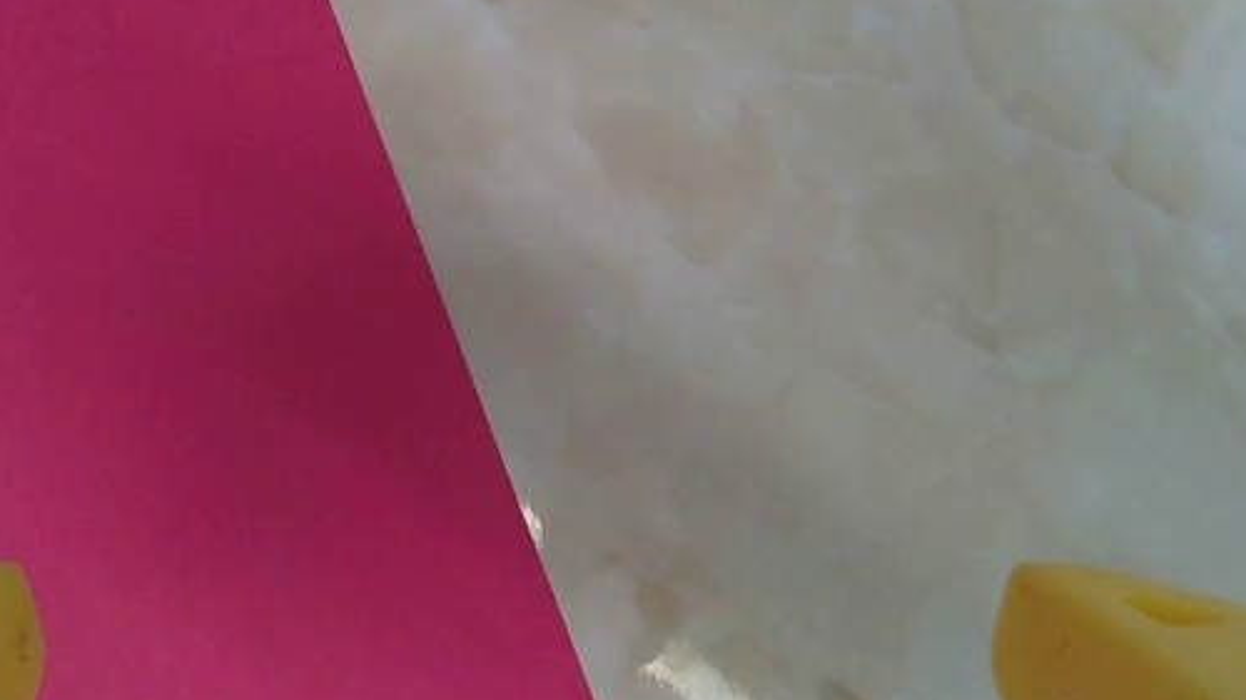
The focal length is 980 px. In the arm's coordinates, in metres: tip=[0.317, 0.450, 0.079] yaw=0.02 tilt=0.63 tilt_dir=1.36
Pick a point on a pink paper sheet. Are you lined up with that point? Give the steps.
Pink paper sheet: pixel (78, 305)
Spot straight below the gripper: (449, 521)
Error right in the picture ≈ -0.058 m
Error up in the picture ≈ 0.035 m
Picture right, in the arm's axes = (cos(yaw), sin(yaw)) = (cos(0.02), sin(0.02)) = (1.000, 0.020)
Picture up, in the arm's axes = (-sin(yaw), cos(yaw)) = (-0.020, 1.000)
Move = error right × picture right + error up × picture up = -0.058 × (1.000, 0.020) + 0.035 × (-0.020, 1.000) = (-0.059, 0.034) m
Target = tip + move = (0.317, 0.450) + (-0.059, 0.034) = (0.258, 0.484) m
Distance to move = √((-0.059)² + 0.034²) = 0.068 m
Lined up (within 0.02 m)? 0.068 ≥ 0.02, so no
